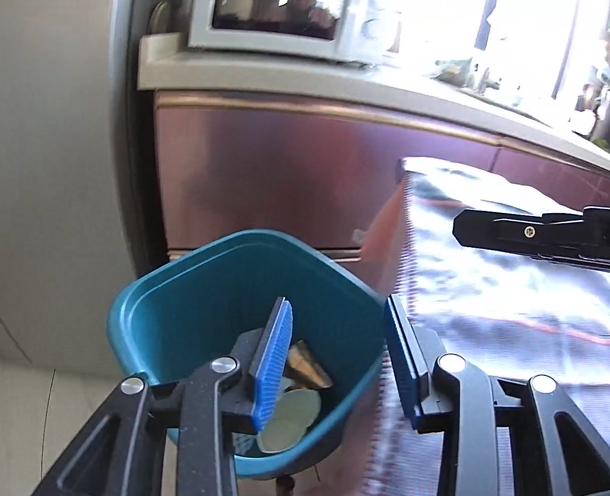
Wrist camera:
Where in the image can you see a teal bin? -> <170, 304>
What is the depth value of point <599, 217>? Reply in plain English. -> The distance from the camera to point <599, 217> comes out to 3.2 inches.
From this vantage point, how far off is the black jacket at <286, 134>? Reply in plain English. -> I can't spot any black jacket.
